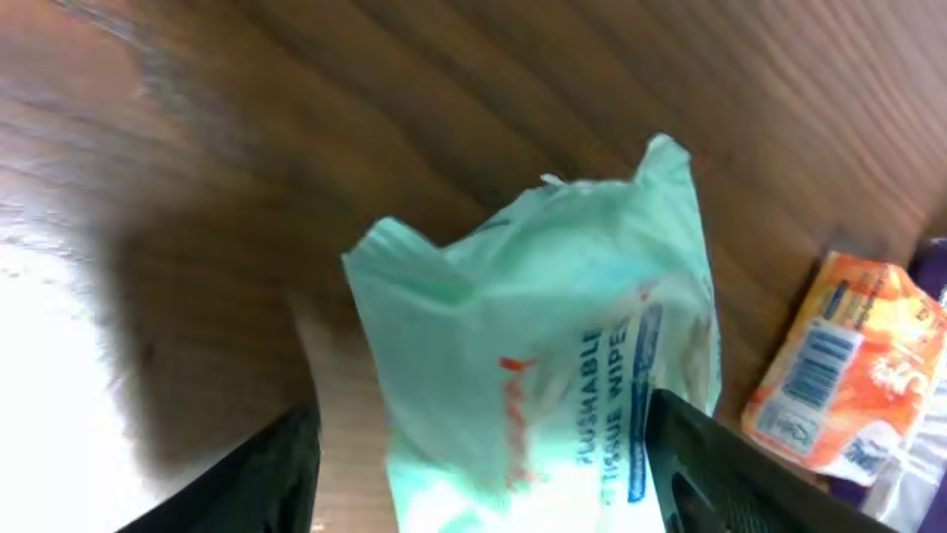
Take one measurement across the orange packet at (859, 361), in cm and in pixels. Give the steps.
True size ≈ 7.2 cm
Edge pixels: (803, 465), (907, 275)
Size in the image = sqrt((907 - 803)^2 + (465 - 275)^2) = 217 px
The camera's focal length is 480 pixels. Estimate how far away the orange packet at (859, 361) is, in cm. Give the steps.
Distance from the camera = focal length * true size / size in the image = 480 * 7.2 / 217 = 15.9 cm
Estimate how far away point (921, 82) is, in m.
0.181
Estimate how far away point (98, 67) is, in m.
0.071
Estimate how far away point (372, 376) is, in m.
0.105
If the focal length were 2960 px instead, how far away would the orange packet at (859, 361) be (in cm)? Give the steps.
Distance from the camera = focal length * true size / size in the image = 2960 * 7.2 / 217 = 98.2 cm
